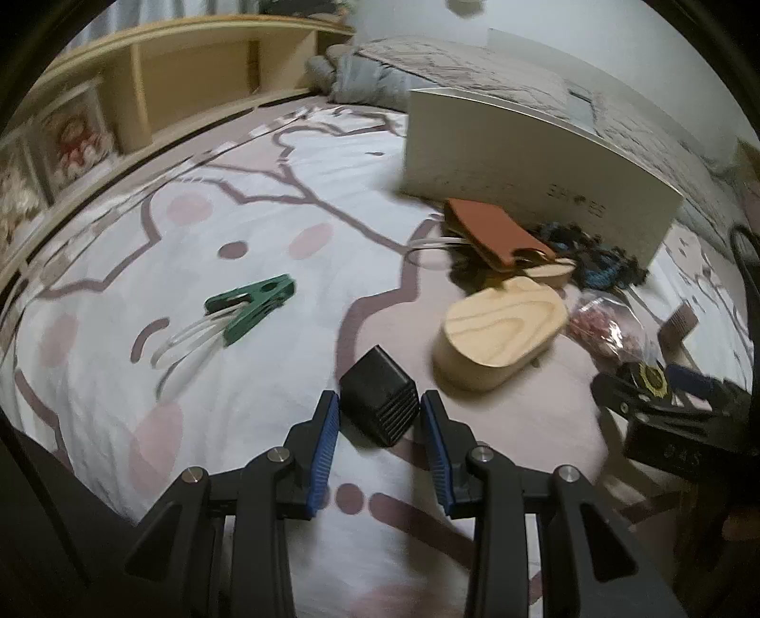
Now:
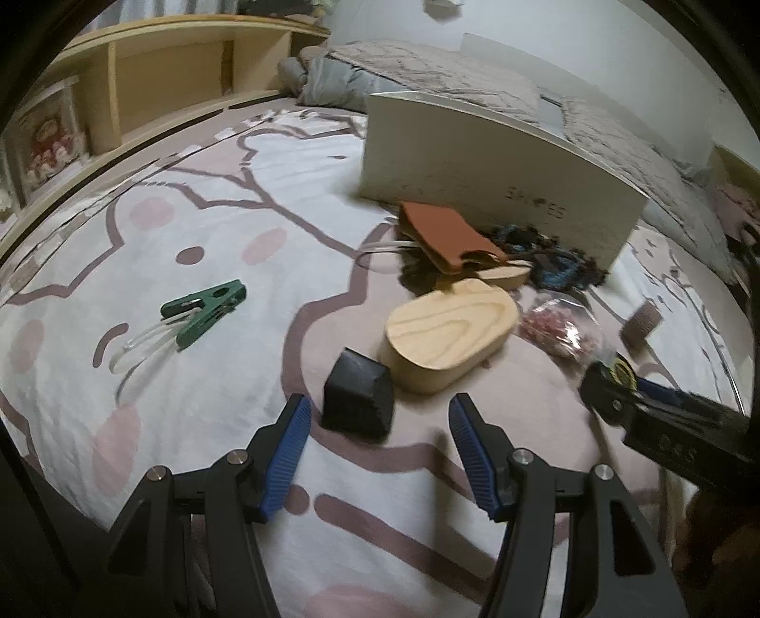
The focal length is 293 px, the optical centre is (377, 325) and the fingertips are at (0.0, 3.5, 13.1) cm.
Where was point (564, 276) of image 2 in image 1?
[607, 276]
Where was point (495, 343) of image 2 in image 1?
[546, 342]
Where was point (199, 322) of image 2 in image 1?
[247, 317]
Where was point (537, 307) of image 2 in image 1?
[582, 306]
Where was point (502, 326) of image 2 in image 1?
[554, 325]
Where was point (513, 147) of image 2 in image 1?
[553, 144]
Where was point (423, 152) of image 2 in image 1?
[465, 149]
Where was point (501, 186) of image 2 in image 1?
[543, 183]
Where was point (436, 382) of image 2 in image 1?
[490, 380]
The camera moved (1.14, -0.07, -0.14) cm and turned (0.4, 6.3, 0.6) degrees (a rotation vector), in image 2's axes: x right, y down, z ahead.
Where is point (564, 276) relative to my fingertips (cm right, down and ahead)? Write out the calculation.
In image 1: (607, 276)
Lens distortion: too large to triangulate
Depth by eye ≈ 19.2 cm
Right of the camera ≈ 14.6 cm
Down from the camera ≈ -3.8 cm
Offset = (right, down, depth) − fingertips = (14.6, -3.8, 19.2) − (0.0, 3.5, 13.1) = (14.6, -7.3, 6.1) cm
If I closed now, would that point be between the fingertips? no
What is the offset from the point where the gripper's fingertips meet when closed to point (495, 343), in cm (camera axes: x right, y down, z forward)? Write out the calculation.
In image 1: (546, 342)
Lens distortion: too large to triangulate
Depth by eye ≈ 14.7 cm
Right of the camera ≈ 6.3 cm
Down from the camera ≈ 0.9 cm
Offset = (right, down, depth) − fingertips = (6.3, 0.9, 14.7) − (0.0, 3.5, 13.1) = (6.3, -2.6, 1.6) cm
If I closed now, would that point be between the fingertips? no
